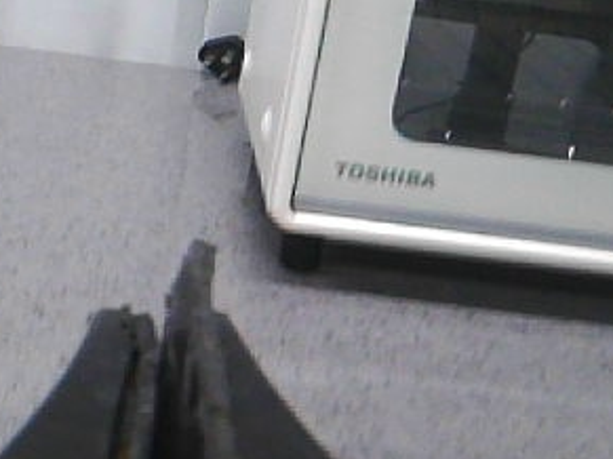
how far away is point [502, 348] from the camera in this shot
42.3 cm
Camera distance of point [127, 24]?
77.4 cm
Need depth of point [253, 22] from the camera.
56.1 cm
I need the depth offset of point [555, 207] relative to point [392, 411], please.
7.7 cm
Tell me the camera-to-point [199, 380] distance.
10.2 cm
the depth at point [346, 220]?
42.6 cm
